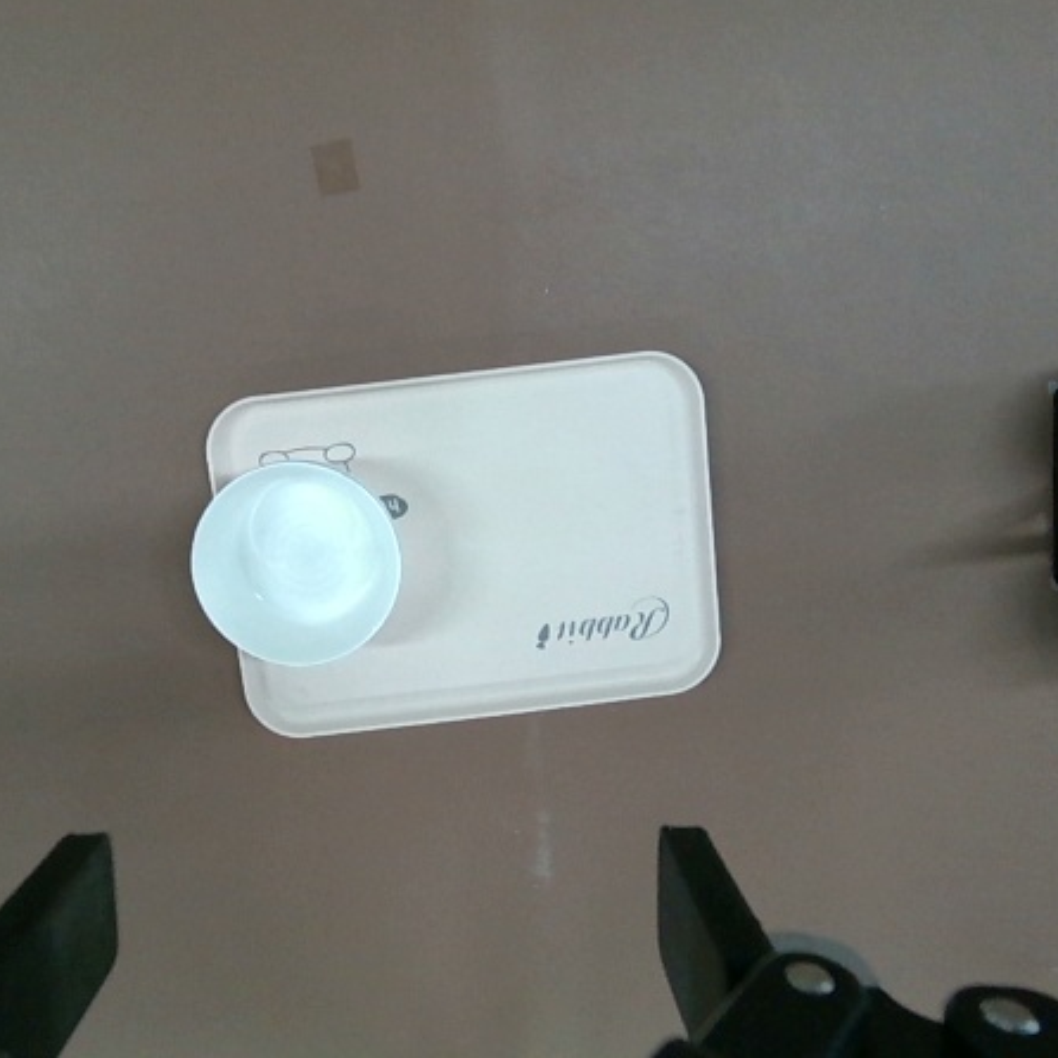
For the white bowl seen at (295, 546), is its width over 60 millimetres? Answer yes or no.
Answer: yes
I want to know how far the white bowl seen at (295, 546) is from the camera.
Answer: 565 millimetres
